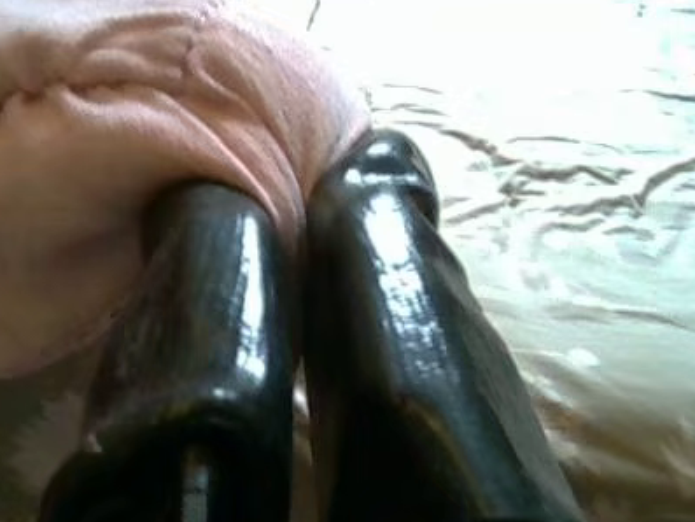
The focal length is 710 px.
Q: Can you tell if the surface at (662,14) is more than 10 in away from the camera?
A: Yes.
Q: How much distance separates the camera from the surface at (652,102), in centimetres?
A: 76.4
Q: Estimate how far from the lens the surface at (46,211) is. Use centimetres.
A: 8.9
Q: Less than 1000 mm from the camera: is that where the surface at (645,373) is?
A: Yes.
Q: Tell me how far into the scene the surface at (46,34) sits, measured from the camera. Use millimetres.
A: 90
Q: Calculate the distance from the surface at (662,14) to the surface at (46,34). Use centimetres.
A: 96.4
